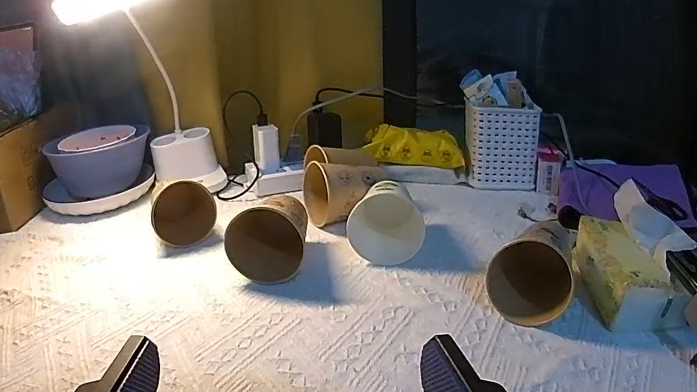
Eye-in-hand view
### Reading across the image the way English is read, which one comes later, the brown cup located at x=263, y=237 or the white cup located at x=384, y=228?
The white cup

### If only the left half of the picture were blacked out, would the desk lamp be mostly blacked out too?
Yes

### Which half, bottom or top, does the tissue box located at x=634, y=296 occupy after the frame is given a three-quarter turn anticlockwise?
Bottom

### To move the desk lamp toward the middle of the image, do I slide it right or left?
Right

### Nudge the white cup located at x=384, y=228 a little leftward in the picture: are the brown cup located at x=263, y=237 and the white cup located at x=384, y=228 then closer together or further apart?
Closer together

